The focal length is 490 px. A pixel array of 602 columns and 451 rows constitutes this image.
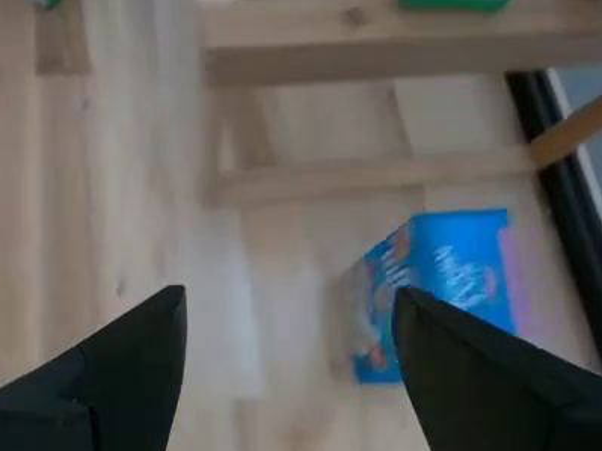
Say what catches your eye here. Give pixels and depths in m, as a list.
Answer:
- shelf (453, 47): 0.200 m

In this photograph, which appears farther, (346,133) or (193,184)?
(346,133)

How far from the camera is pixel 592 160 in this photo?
1.294 feet

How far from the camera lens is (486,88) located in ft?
1.370

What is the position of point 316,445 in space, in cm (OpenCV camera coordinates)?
(0.8, 13.5, 29.8)

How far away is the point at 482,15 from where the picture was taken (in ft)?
0.659

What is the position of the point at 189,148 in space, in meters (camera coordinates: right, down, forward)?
(-0.082, -0.056, 0.345)

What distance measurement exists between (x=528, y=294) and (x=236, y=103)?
254mm

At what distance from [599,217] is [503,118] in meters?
0.103

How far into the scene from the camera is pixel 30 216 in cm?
30.6

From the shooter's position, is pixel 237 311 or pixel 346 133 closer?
pixel 237 311

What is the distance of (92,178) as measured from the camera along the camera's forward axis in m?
0.323

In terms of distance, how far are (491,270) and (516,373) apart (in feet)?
0.509

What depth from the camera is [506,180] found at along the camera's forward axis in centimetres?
38.9

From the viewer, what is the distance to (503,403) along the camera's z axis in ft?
0.228

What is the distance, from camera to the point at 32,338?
0.924ft

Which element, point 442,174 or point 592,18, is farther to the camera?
point 442,174

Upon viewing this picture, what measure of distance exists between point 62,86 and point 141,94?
0.058 metres
